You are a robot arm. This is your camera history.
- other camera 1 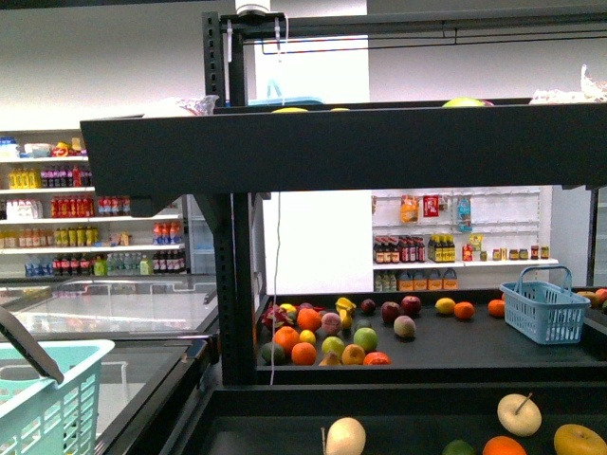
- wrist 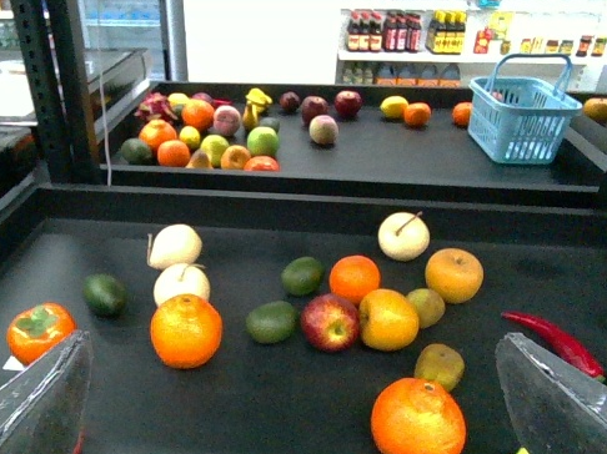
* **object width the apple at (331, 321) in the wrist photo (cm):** 8
